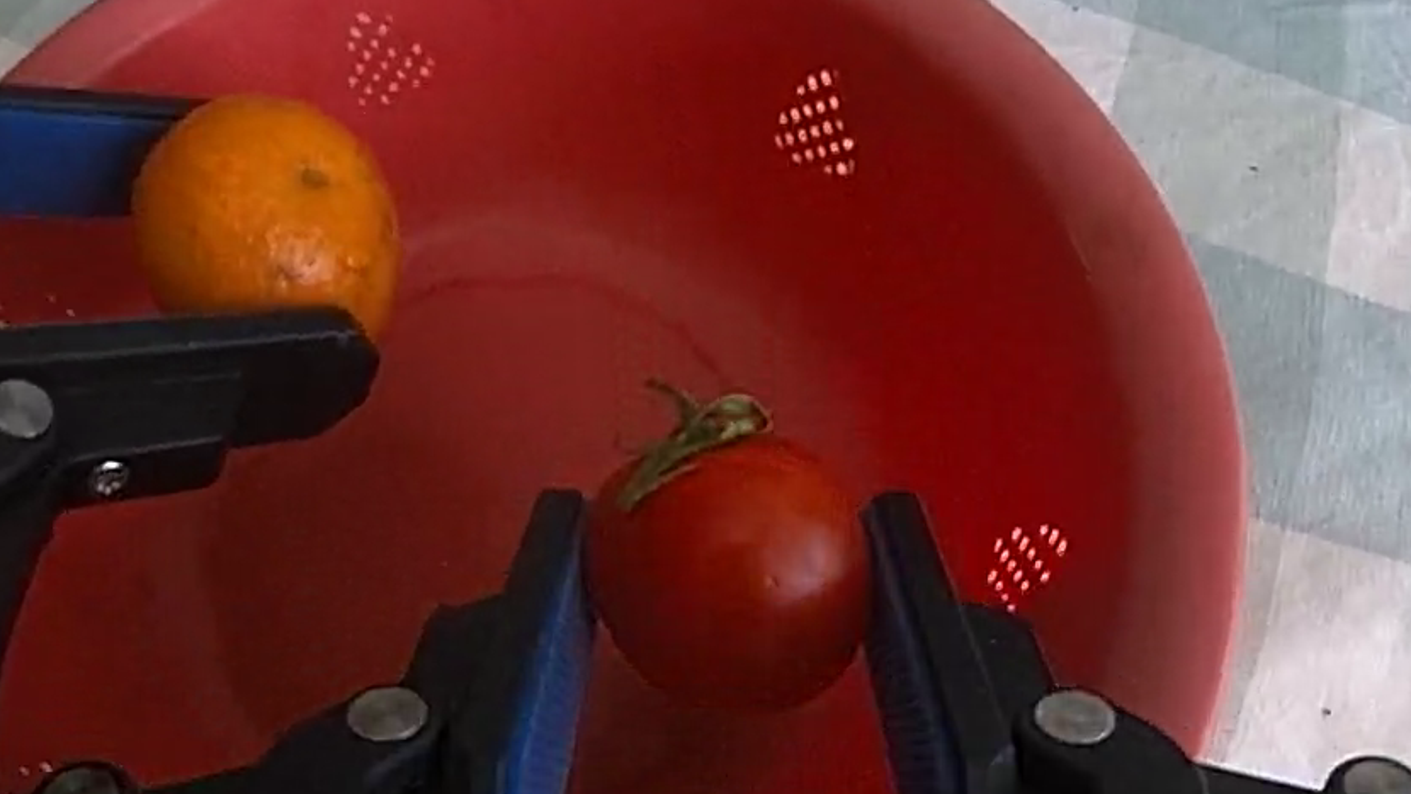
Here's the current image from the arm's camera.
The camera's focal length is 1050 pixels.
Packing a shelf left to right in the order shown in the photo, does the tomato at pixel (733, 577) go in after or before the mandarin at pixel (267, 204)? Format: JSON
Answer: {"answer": "after"}
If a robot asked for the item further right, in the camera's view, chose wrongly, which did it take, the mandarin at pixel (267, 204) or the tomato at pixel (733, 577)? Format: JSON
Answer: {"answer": "the mandarin"}
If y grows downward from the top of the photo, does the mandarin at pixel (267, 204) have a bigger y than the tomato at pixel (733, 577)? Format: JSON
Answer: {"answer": "no"}
